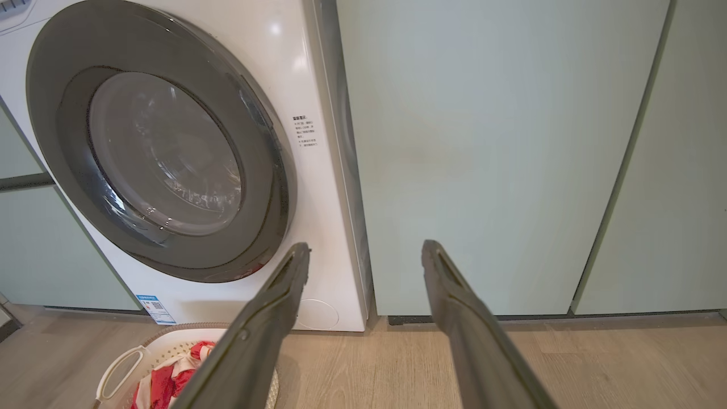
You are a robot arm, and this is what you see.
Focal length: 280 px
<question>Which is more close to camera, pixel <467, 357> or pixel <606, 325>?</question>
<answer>pixel <467, 357></answer>
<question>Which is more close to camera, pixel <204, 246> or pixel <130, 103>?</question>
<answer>pixel <130, 103></answer>
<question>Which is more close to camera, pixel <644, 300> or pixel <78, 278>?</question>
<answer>pixel <644, 300></answer>
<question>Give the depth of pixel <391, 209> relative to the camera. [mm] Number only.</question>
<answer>493</answer>
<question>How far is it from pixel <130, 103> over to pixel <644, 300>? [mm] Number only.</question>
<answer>1050</answer>
